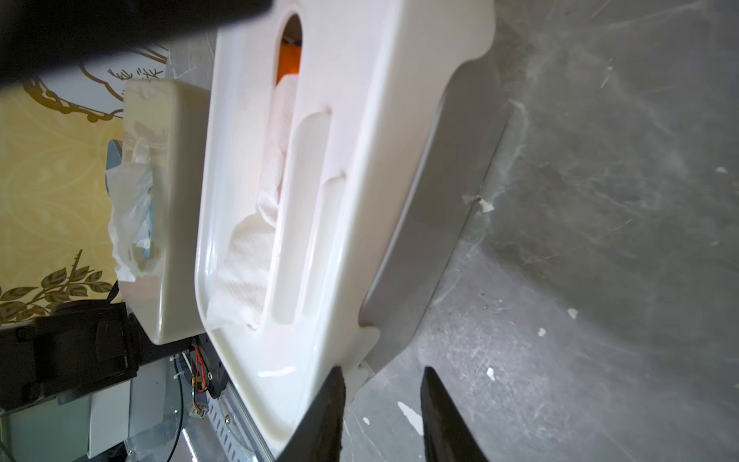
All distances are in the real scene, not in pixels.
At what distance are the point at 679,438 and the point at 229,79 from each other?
0.831 feet

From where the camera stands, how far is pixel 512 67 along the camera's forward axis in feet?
0.47

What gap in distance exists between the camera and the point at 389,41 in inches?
2.39

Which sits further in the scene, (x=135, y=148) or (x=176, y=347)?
(x=176, y=347)

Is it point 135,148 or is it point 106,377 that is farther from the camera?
point 106,377

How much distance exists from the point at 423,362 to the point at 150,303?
0.20m

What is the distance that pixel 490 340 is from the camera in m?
0.15

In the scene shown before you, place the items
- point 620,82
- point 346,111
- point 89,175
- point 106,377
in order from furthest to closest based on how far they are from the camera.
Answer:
point 89,175 > point 106,377 > point 620,82 > point 346,111

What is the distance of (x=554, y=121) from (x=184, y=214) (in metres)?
0.24

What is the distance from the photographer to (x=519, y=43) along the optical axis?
0.14 metres

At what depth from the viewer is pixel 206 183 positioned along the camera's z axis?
135 millimetres

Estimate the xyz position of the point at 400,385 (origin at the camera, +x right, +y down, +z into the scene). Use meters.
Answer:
(0.017, 0.105, 0.189)

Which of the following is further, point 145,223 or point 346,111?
point 145,223

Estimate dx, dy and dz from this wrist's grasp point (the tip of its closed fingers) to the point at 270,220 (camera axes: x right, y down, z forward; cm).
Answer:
(-4.8, -5.5, 2.0)

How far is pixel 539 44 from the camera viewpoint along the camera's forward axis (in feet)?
0.45

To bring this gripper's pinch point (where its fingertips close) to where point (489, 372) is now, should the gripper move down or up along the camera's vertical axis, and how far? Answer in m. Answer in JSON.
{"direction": "down", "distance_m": 0.028}

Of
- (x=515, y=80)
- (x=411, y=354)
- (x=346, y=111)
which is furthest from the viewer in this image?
(x=411, y=354)

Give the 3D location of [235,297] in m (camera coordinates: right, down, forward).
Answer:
(-0.073, 0.032, 0.133)

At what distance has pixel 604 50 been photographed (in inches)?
4.81

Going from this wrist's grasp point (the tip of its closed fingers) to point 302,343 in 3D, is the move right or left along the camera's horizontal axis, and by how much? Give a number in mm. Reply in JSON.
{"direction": "left", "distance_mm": 31}

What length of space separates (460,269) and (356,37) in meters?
0.13

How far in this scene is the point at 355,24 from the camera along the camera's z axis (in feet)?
0.24

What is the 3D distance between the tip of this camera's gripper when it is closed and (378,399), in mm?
126

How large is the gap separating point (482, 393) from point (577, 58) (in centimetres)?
17.7

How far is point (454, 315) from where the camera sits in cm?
16.5

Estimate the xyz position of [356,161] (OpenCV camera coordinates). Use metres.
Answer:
(-0.005, -0.017, 0.066)

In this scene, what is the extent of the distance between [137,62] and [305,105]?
0.54m
